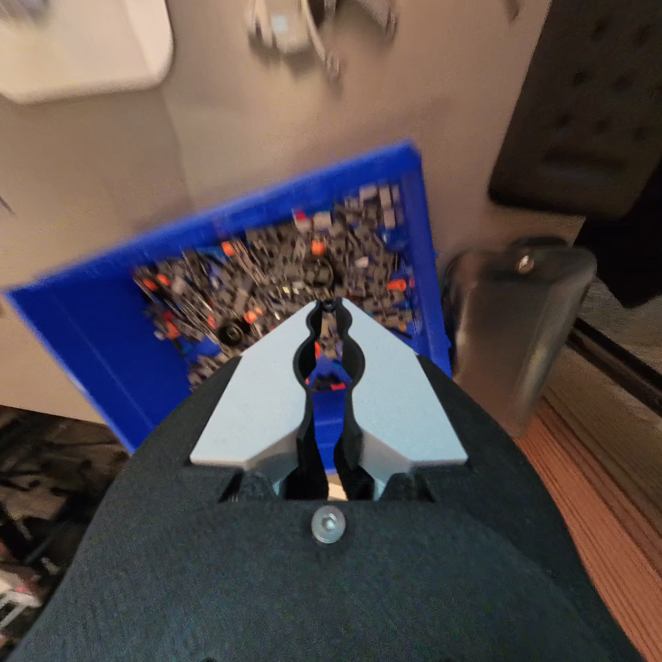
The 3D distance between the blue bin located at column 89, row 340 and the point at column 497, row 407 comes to 15 inches.
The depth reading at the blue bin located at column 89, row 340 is 9 inches.
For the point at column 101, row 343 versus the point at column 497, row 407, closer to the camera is the point at column 101, row 343.
